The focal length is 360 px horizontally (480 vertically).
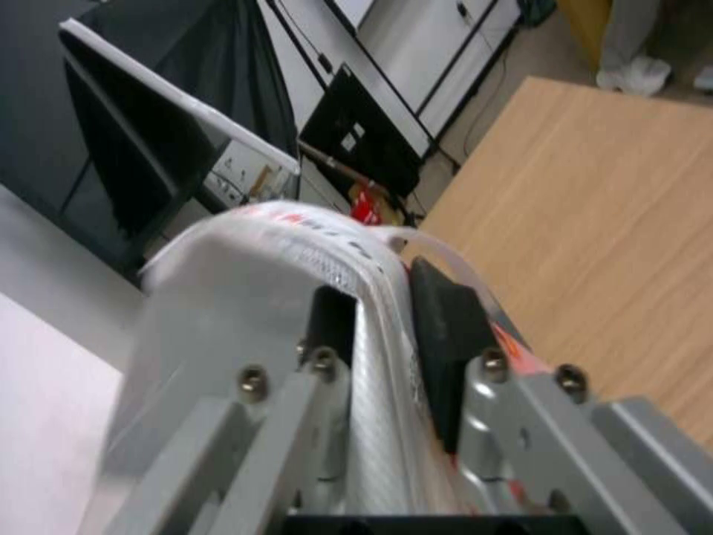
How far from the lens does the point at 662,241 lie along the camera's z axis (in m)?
0.31

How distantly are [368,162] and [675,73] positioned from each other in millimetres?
1737

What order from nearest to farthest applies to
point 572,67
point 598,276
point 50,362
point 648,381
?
point 648,381 → point 598,276 → point 50,362 → point 572,67

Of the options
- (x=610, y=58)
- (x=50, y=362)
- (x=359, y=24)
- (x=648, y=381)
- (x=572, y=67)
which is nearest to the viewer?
(x=648, y=381)

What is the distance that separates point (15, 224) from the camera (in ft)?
2.48

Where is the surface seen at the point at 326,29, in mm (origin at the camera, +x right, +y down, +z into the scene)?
(-200, -1197, 2366)

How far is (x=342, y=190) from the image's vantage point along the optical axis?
8.873 ft

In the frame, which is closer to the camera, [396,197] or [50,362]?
[50,362]

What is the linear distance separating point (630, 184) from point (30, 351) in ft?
3.21

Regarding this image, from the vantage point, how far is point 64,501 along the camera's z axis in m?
0.81

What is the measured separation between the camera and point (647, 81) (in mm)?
1318

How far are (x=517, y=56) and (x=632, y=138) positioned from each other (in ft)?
7.56

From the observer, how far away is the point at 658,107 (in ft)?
1.22

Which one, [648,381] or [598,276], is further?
[598,276]

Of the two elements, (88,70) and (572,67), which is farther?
(572,67)

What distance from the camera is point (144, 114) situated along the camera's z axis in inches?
39.43

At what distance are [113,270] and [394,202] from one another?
211.6cm

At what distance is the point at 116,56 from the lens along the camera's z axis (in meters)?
0.93

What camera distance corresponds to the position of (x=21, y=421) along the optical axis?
72.5cm

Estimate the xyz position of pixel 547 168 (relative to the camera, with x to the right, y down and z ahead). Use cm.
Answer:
(25.1, -10.1, 47.1)

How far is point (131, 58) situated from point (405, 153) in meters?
1.98

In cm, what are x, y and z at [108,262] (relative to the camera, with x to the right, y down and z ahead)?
(-53.9, -1.4, 77.5)

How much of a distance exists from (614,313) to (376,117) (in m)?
2.37
